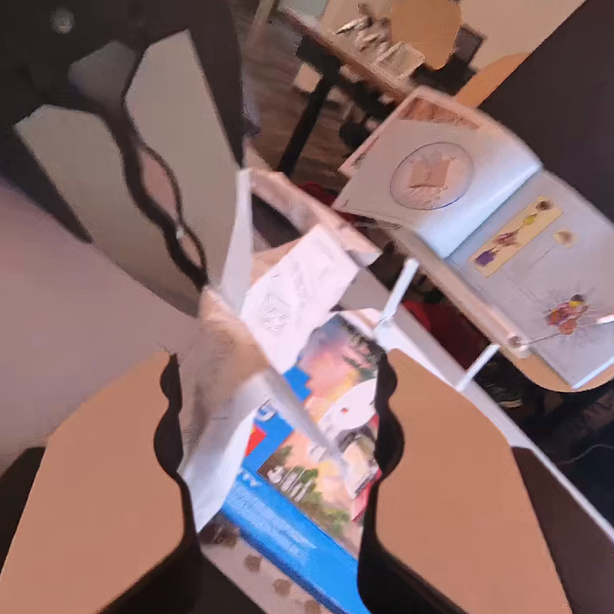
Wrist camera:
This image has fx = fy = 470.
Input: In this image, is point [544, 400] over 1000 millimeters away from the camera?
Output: yep
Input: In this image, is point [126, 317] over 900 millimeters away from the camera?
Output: nope
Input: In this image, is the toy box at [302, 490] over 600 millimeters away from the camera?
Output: nope
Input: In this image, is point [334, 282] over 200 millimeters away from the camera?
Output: yep
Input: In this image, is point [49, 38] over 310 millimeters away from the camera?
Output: nope
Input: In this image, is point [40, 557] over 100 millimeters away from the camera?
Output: nope
